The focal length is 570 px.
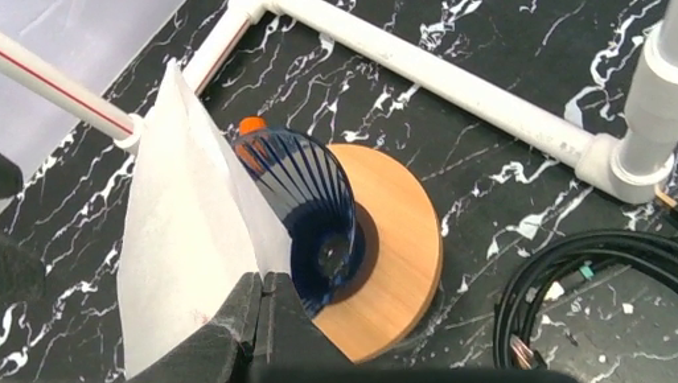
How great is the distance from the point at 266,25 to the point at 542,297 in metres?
0.35

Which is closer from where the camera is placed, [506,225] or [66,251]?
[506,225]

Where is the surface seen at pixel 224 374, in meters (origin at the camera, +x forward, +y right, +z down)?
(0.078, -0.016, 0.026)

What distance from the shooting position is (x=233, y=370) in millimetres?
81

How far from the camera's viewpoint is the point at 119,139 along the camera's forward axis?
1.648 ft

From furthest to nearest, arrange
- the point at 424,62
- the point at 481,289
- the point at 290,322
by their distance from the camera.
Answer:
the point at 424,62 → the point at 481,289 → the point at 290,322

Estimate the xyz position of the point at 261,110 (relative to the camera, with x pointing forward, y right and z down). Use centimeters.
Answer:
(52.7, -7.3, -7.4)

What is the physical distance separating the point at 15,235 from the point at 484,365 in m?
0.49

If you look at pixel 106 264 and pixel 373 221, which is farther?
pixel 106 264

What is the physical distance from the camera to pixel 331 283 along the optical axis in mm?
299

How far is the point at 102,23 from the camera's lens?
601 mm

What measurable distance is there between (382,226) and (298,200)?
46 millimetres

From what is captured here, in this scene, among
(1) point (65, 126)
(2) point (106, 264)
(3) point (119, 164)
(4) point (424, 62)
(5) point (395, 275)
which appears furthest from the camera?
(1) point (65, 126)

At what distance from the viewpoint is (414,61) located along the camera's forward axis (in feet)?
1.51

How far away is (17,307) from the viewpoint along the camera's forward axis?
1.818 ft

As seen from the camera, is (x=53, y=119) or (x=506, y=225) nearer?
(x=506, y=225)

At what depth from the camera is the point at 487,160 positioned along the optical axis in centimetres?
44.0

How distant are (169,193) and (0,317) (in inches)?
21.04

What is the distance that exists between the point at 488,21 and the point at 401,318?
0.30 m

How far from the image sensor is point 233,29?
0.54 metres

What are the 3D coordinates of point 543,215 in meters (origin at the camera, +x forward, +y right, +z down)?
(0.412, 0.142, 0.018)

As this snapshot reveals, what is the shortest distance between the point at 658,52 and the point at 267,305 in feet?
0.68

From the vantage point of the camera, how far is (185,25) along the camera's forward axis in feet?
1.96
